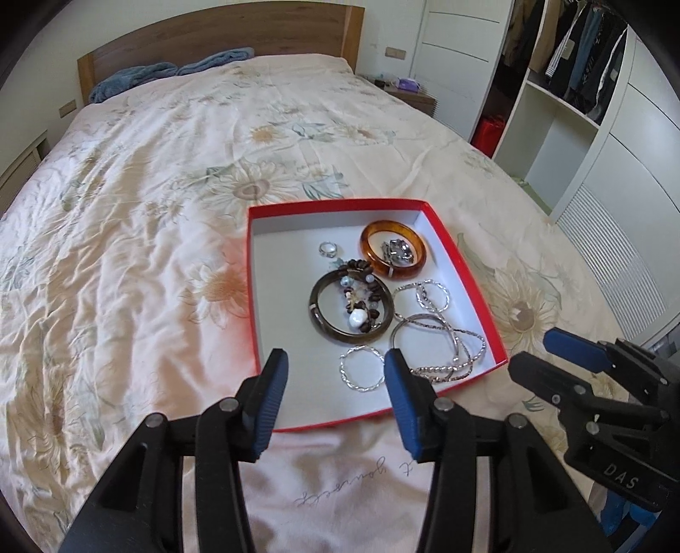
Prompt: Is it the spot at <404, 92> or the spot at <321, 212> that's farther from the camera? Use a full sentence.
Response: Of the two, the spot at <404, 92> and the spot at <321, 212>, the farther is the spot at <404, 92>.

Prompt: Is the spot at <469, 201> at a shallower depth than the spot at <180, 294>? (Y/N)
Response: N

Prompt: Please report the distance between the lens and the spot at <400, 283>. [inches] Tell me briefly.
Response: The depth of the spot at <400, 283> is 10.3 inches.

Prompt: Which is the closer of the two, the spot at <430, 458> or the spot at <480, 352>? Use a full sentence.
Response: From the camera's viewpoint, the closer of the spot at <430, 458> and the spot at <480, 352> is the spot at <430, 458>.

